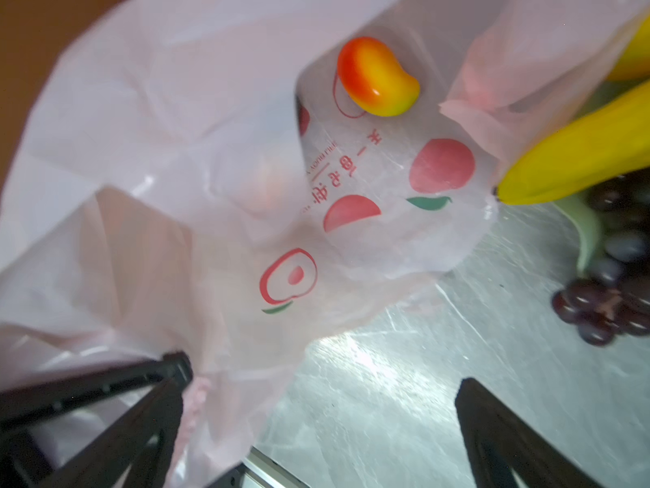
Say the green dish at (588, 236) is blown leftward. Does it drift toward the edge or the middle of the image?
The middle.

If the gripper needs to retreat from the red-orange mango, does it go right or left from the camera's viewpoint?
Left.

